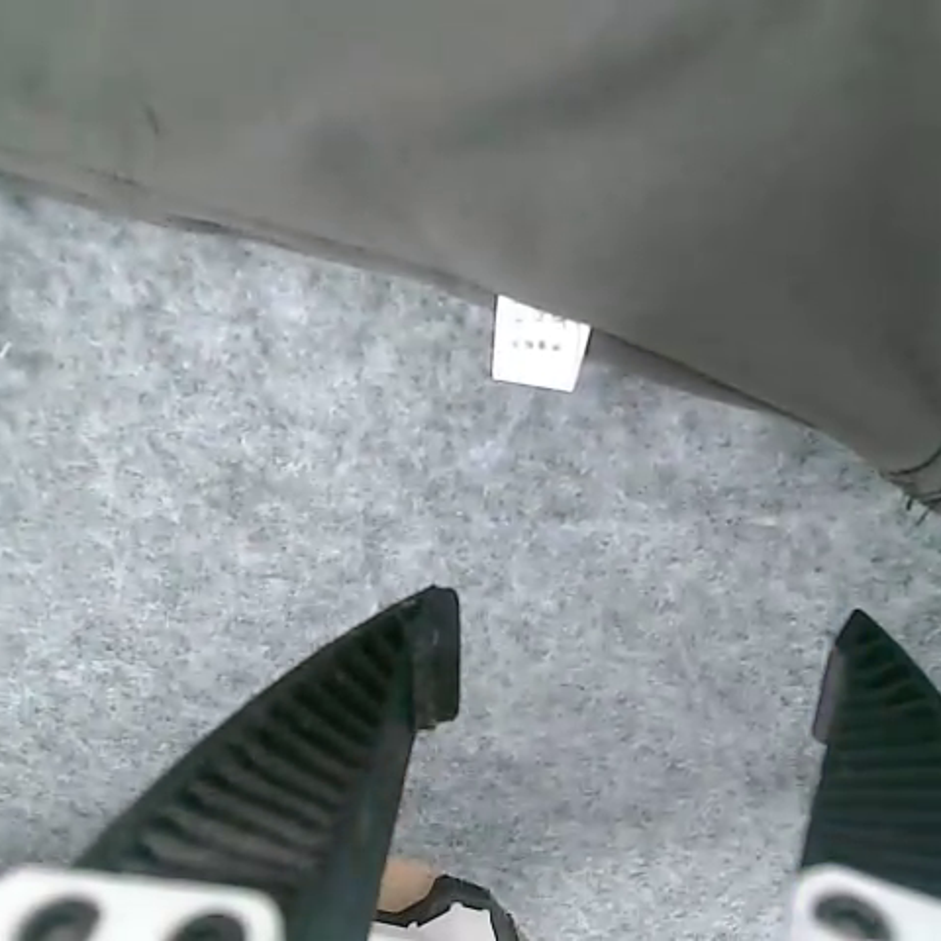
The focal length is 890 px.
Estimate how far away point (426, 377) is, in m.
0.168
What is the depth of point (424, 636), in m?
0.118
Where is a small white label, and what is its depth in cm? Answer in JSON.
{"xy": [540, 342], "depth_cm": 15.2}
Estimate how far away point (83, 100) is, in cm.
14.4
